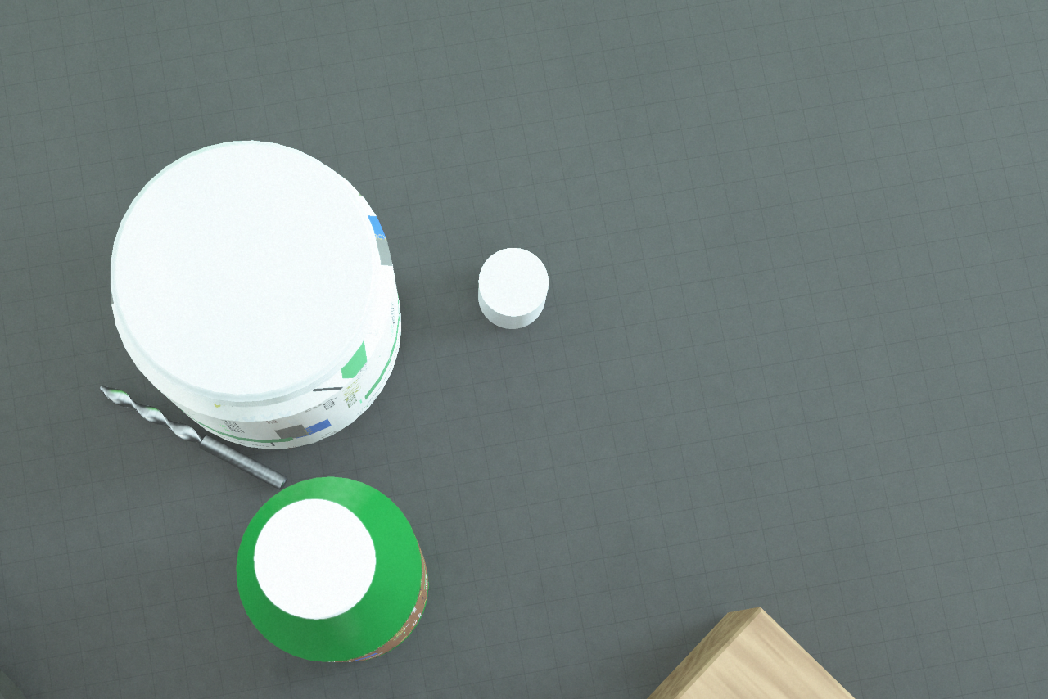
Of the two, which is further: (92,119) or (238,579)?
(92,119)

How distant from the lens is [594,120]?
635 millimetres

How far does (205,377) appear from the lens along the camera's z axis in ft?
1.694

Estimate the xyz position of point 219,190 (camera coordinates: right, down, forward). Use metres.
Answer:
(-0.092, -0.048, 0.526)

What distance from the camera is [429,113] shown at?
634mm

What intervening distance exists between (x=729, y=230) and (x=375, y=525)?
0.216m

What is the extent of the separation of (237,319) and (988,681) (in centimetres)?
29.0

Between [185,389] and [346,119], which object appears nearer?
[185,389]

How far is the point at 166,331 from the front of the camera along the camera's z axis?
518 millimetres

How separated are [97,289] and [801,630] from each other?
0.275 metres

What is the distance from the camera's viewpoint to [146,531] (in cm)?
60.4

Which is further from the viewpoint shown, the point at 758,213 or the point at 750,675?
the point at 758,213

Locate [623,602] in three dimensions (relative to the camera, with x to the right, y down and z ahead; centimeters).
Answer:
(3.5, 8.8, 60.5)

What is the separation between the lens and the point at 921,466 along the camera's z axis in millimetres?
617

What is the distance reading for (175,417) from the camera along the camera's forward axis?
2.004 ft

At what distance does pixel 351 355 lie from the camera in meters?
0.530

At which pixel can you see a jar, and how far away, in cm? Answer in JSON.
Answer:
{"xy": [257, 294], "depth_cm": 52.1}

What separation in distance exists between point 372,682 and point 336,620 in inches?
5.55
